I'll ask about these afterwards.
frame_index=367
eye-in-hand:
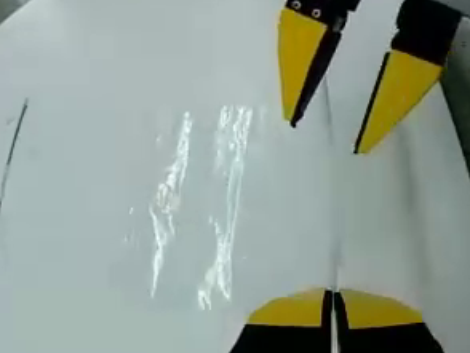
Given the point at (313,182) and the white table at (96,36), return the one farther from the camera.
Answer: The white table at (96,36).
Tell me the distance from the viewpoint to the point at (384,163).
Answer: Approximately 22.7 cm.
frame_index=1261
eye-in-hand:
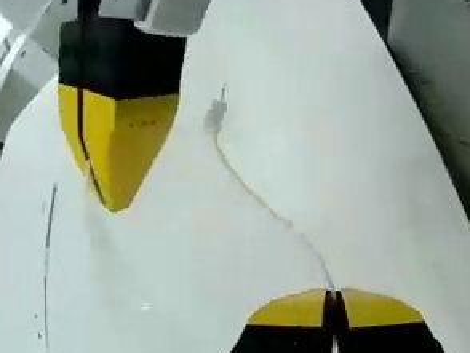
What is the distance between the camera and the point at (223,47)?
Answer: Approximately 42.4 cm.
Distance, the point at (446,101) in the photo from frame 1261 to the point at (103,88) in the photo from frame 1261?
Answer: Approximately 24.7 cm.
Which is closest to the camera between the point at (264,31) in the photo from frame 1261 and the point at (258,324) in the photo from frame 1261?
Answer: The point at (258,324) in the photo from frame 1261.
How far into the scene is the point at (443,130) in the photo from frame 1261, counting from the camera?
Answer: Approximately 23.9 cm.
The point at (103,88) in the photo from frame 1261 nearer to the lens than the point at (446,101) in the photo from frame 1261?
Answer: Yes.
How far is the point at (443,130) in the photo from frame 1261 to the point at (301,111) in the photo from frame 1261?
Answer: Approximately 13.1 cm.
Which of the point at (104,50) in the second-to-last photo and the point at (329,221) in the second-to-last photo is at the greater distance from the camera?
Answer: The point at (104,50) in the second-to-last photo.
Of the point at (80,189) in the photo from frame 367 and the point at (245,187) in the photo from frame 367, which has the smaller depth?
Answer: The point at (245,187) in the photo from frame 367.
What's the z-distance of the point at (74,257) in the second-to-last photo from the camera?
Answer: Approximately 32.5 cm.
